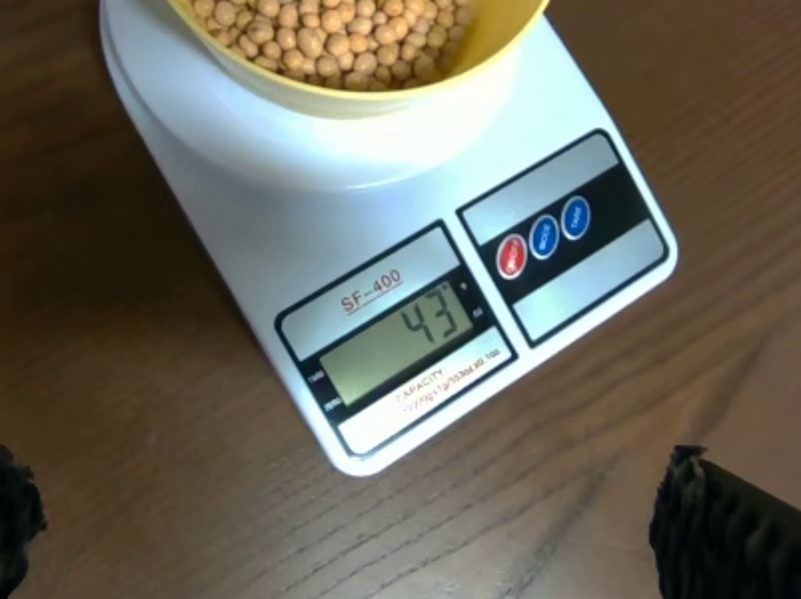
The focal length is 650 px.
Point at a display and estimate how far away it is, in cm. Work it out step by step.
Location: (406, 336)
Endpoints: (333, 382), (460, 302)
Apparent size = √((460 − 333)² + (382 − 302)²) = 150 px
Actual size ≈ 5.1 cm
Depth = focal length × actual size ÷ apparent size = 650 × 5.1 ÷ 150 = 22.1 cm
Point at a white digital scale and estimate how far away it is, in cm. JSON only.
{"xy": [422, 266], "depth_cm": 22.1}
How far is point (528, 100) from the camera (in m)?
0.236
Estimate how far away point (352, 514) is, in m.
0.224
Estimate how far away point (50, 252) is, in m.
0.226
